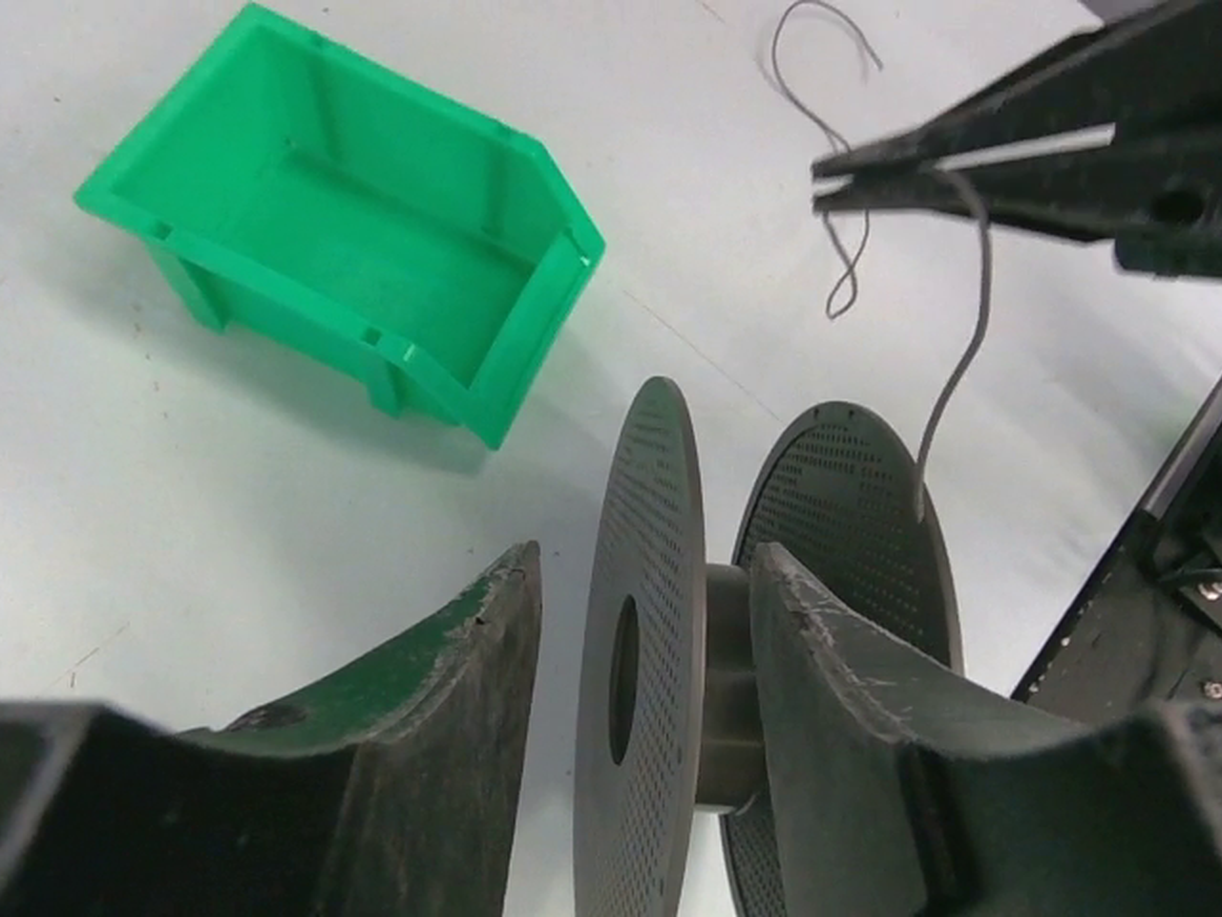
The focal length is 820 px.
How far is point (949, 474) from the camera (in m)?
0.438
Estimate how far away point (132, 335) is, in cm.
37.1
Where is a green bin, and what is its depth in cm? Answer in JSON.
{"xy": [359, 220], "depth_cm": 41.1}
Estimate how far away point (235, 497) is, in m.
0.357
